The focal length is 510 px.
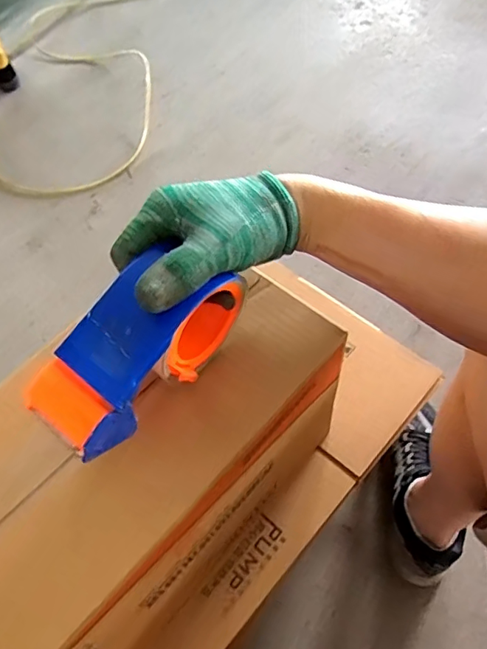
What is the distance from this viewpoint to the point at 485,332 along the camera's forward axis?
343 mm

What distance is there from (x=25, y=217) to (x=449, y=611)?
113.9cm

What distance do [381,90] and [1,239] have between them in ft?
3.400

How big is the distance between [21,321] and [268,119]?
75.3 cm

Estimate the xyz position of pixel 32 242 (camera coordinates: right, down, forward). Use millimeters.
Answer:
(-478, -186, 1143)

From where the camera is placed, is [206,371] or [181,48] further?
[181,48]

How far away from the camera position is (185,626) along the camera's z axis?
0.484m

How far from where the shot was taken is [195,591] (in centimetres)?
49.6

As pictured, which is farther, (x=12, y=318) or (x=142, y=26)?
(x=142, y=26)

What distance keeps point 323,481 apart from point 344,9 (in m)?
1.436

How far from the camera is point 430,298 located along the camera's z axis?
13.62 inches

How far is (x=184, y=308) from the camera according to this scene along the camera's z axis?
1.036ft

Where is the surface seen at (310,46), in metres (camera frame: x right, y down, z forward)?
(0.186, -0.774, 1.406)

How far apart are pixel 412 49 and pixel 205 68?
573mm

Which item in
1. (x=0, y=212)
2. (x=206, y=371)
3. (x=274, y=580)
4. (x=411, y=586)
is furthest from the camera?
(x=0, y=212)

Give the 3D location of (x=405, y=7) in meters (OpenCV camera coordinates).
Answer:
(0.469, -0.919, 1.464)

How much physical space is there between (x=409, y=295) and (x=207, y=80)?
1.187 m

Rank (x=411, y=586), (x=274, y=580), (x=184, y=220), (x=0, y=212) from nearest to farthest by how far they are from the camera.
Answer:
1. (x=184, y=220)
2. (x=274, y=580)
3. (x=411, y=586)
4. (x=0, y=212)

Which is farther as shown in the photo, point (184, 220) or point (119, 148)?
point (119, 148)

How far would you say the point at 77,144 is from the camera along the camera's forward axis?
50.60 inches

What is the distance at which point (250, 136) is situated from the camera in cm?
127.9

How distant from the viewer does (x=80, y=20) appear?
1662 mm

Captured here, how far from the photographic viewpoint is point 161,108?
4.366 ft
